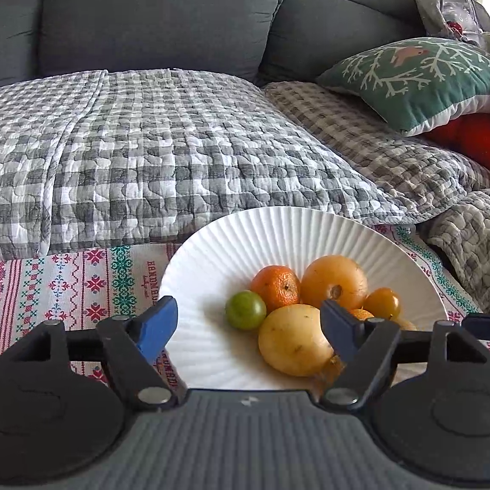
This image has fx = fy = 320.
Does the width of the green tomato at (245, 308) exceed 7cm? Answer yes or no.
=> no
Guess how far the white plate at (216, 262) is from the lens. Answer in centimetres.
=> 23.9cm
How far is it from the white plate at (216, 262) over to the orange tomato at (330, 278)? Answer in centimetres.
=> 8.5cm
